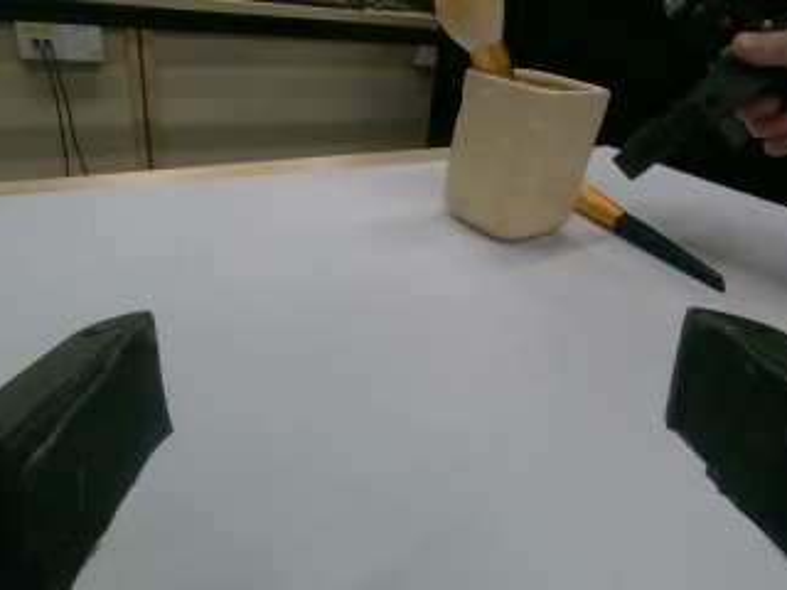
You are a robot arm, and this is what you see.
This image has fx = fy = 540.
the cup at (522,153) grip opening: 3.7 inches
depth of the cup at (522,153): 14.1 inches
